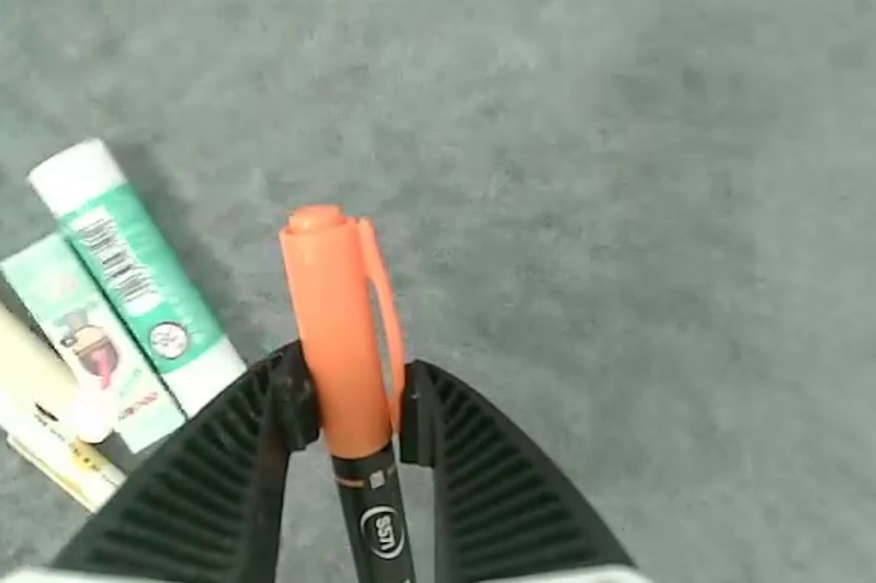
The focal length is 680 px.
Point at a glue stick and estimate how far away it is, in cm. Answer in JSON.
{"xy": [79, 181], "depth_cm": 16.7}
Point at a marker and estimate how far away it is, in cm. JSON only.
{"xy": [330, 248], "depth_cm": 11.8}
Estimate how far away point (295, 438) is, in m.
0.114
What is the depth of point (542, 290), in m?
0.223
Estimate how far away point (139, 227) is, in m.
0.173
